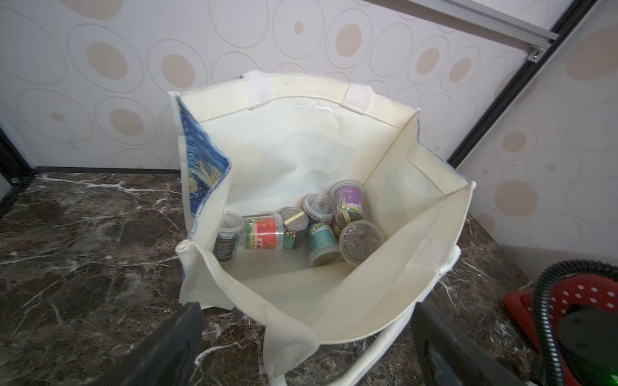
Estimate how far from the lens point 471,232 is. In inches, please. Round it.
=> Its depth is about 25 in.
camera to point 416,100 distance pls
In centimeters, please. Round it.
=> Depth: 61 cm.
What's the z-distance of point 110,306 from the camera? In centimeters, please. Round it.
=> Around 32 cm.
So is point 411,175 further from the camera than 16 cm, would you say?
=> Yes
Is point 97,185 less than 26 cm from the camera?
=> No
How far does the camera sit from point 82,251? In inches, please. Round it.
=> Estimated at 14 in.
